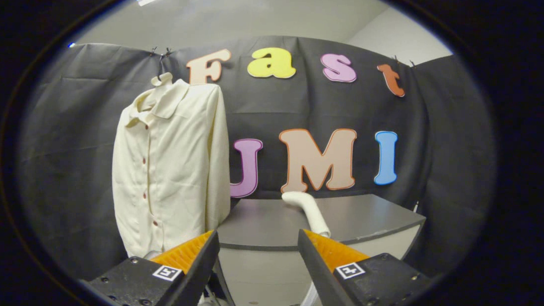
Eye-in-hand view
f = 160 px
the spot at pixel (x=303, y=167) vs the cream button-up shirt located at (x=170, y=166) depth delta (millimeters):
383
depth to the spot at pixel (x=170, y=210) (millimeters):
296
the grey table located at (x=363, y=215) depth from viewpoint (millimeters):
323
more distant of the spot at pixel (x=295, y=235) / the spot at pixel (x=370, y=111):
spot at pixel (x=370, y=111)
